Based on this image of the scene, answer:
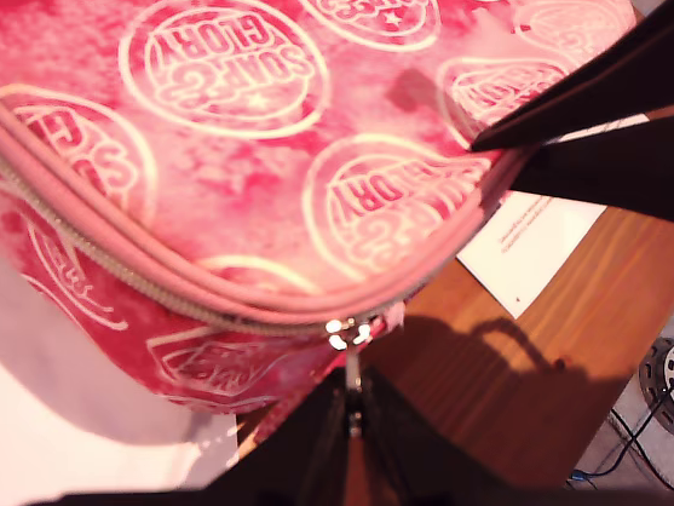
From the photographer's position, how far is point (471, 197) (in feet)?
0.49

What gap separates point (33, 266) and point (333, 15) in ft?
0.40

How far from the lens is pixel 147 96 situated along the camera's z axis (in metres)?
0.14

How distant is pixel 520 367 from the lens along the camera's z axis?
27.5 centimetres

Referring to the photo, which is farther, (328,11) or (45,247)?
(328,11)

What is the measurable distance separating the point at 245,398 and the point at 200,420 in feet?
0.12

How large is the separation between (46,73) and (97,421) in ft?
0.41

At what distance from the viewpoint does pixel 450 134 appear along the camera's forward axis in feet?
0.54

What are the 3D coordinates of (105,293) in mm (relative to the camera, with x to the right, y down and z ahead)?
(-60, 11, 143)

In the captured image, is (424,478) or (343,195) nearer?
(424,478)

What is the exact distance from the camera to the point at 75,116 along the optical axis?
13.3 centimetres

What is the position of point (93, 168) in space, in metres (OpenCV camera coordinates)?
(-0.056, -0.019, 0.128)

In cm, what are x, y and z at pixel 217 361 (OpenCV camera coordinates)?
(-3.3, 3.0, 14.9)

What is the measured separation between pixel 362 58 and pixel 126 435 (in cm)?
15.6

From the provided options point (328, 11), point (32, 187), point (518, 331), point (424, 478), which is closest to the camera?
point (424, 478)

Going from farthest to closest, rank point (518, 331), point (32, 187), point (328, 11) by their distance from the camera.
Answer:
point (518, 331), point (328, 11), point (32, 187)

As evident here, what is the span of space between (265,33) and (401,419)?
12.0cm

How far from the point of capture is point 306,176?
0.14 m

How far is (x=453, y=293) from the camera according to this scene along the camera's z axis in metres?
0.28

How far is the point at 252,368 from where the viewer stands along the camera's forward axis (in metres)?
0.16

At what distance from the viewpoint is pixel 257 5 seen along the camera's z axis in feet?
0.56

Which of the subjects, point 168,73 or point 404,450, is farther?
point 168,73
